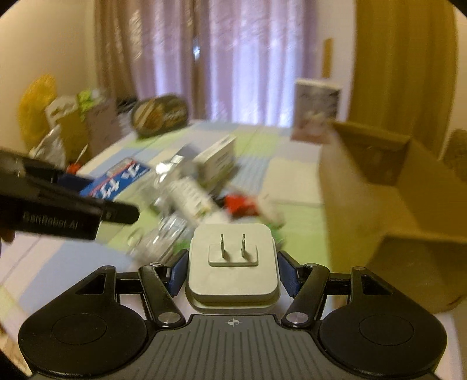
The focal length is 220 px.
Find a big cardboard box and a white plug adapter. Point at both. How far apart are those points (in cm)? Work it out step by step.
Big cardboard box: at (396, 206), depth ≈ 35.1 cm
White plug adapter: at (232, 267), depth ≈ 10.7 cm
Offset across the image ≈ 34.0 cm
Depth offset = 35.1 − 10.7 = 24.4 cm
Distance = √(offset across the image² + depth offset²) = √(34.0² + 24.4²) = 41.8 cm
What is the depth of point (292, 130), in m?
0.606
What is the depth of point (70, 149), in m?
0.966
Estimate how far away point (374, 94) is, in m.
0.585
